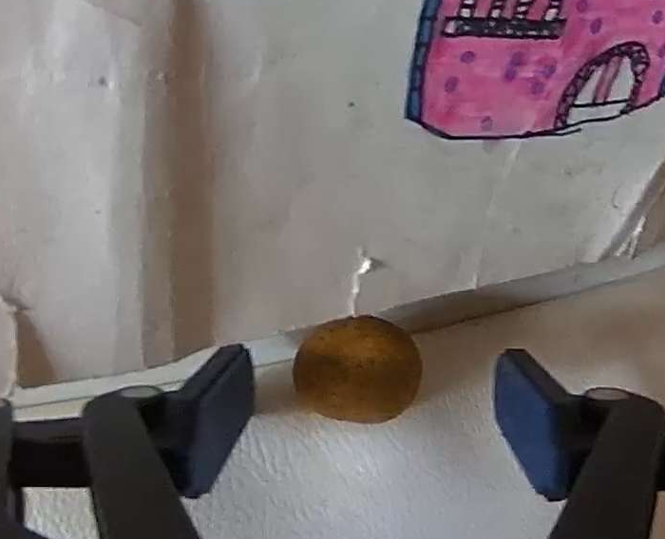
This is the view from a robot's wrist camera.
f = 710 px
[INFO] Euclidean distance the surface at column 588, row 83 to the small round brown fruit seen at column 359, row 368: 3.2 inches
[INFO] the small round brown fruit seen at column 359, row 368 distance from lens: 6.4 inches
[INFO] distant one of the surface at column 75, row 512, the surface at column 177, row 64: the surface at column 75, row 512
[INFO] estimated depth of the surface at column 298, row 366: 6.6 inches
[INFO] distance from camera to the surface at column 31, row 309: 4.0 inches
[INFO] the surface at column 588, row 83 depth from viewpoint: 5.5 inches
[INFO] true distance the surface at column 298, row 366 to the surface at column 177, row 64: 3.5 inches
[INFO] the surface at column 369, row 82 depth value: 4.7 inches
